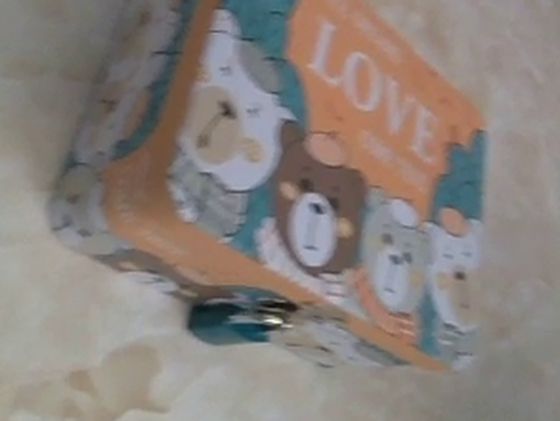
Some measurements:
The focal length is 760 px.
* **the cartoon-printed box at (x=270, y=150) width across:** 18.2 cm
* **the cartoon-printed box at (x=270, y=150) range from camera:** 25.8 cm
